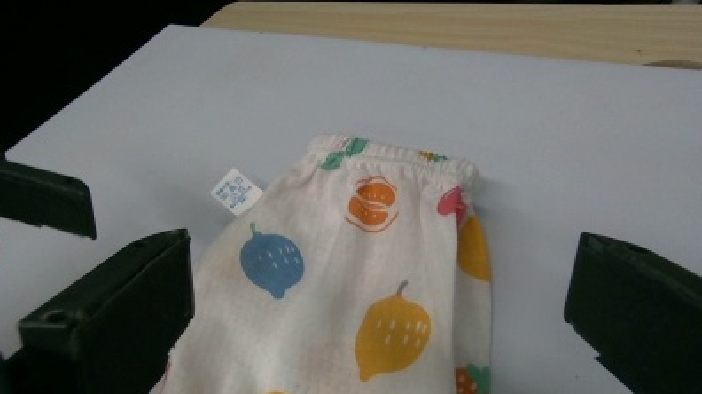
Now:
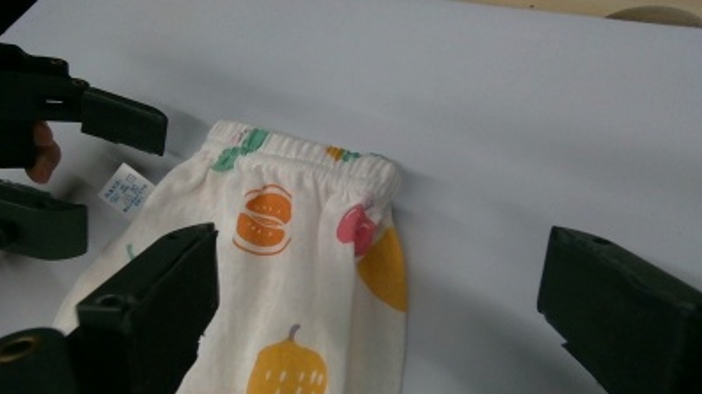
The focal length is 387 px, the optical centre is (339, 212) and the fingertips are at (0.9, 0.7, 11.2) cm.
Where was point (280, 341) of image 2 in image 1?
[390, 296]
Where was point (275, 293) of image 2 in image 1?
[380, 262]
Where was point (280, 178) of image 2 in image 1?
[384, 172]
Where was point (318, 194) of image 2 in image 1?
[417, 183]
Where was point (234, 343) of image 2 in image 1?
[344, 303]
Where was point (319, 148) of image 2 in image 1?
[413, 152]
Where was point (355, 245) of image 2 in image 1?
[454, 219]
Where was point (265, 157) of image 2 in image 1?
[367, 157]
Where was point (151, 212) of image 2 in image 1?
[270, 198]
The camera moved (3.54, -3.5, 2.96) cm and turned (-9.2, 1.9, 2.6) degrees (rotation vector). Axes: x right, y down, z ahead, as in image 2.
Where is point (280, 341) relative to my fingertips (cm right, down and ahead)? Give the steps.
Match in image 1: (390, 296)
Lens distortion: small
Corrected for the turn = (390, 296) rotated by (9.2, -1.9, -2.6) degrees = (378, 230)
Shift in y = 230 - 341 = -111 px
Pixels from centre = 230 - 212 = 18 px
Depth = (focal length * move down - pixels from centre * move ahead) / shift = (387 * (-3.5) - 18 * 2.96) / (-111) = (-1354.5 - 53.28) / (-111) = -1407.78 / (-111) = 12.7 cm
Right of the camera = (x - centre x) * depth / focal length = (280 - 339) * 12.7 / 387 = -1.9 cm
Down from the camera = (y - centre y) * depth / focal length = (341 - 212) * 12.7 / 387 = 4.2 cm
From the fingertips = (right, down, depth) - fingertips = (-1.9, 4.2, 12.7) - (0.9, 0.7, 11.2) = (-2.8, 3.5, 1.5) cm
Between the fingers? no
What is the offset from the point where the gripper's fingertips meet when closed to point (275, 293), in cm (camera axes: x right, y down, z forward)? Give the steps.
Match in image 1: (380, 262)
Lens distortion: small
Corrected for the turn = (380, 262) rotated by (9.2, -1.9, -2.6) degrees = (368, 198)
Shift in y = 198 - 293 = -95 px
Pixels from centre = 198 - 212 = -14 px
Depth = (focal length * move down - pixels from centre * move ahead) / shift = (387 * (-3.5) - (-14) * 2.96) / (-95) = (-1354.5 - (-41.44)) / (-95) = -1313.06 / (-95) = 13.8 cm
Right of the camera = (x - centre x) * depth / focal length = (275 - 339) * 13.8 / 387 = -2.3 cm
Down from the camera = (y - centre y) * depth / focal length = (293 - 212) * 13.8 / 387 = 2.9 cm
From the fingertips = (right, down, depth) - fingertips = (-2.3, 2.9, 13.8) - (0.9, 0.7, 11.2) = (-3.2, 2.2, 2.6) cm
Between the fingers? no
